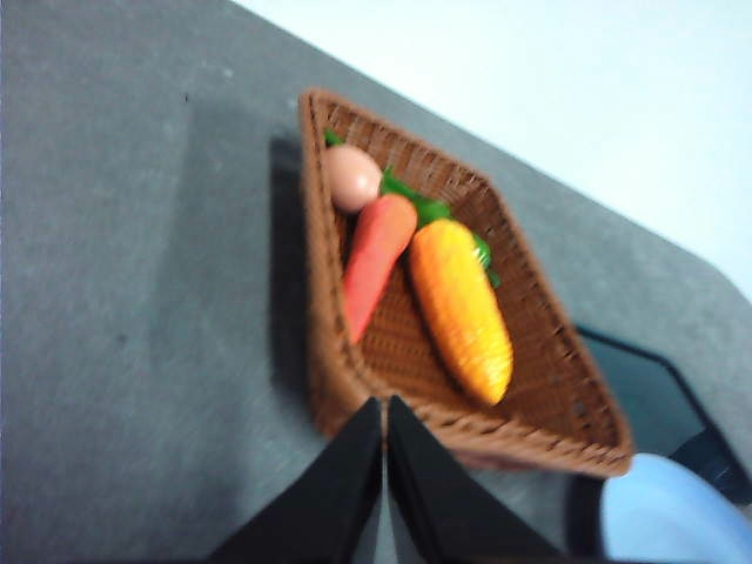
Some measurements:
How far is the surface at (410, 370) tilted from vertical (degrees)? Around 90°.
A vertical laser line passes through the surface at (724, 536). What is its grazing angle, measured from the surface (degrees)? Around 52°.
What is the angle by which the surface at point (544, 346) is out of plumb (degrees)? Around 26°.
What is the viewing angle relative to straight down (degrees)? Around 57°.
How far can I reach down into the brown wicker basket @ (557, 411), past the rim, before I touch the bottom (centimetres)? Around 5.4 centimetres.
